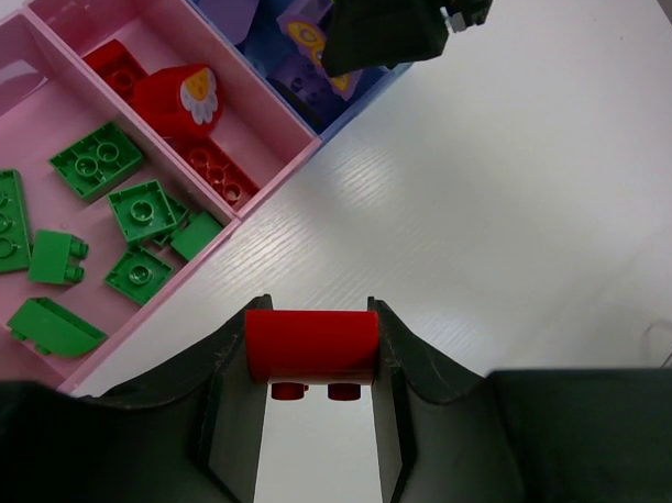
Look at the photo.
### i need the depth for the red lego at pixel <311, 344>
Give it in cm. A rough figure will do.
11

### Can you tell if the wide pink bin at pixel <25, 88> is more than 70 cm away from the camera? (yes/no)
No

### How far are the red lego at pixel <311, 344> and the wide pink bin at pixel <25, 88> from each other? Give it in cm. A rough figure will do.
30

### From this vantage point, how far off is pixel <382, 63>? Give it in cm. A rough figure will do.
23

### I'd like to know which is nearer the camera: pixel <272, 100> or pixel <442, 304>.
pixel <272, 100>

### please estimate depth for the narrow pink bin at pixel <271, 130>
Give it in cm. A rough figure will do.
31

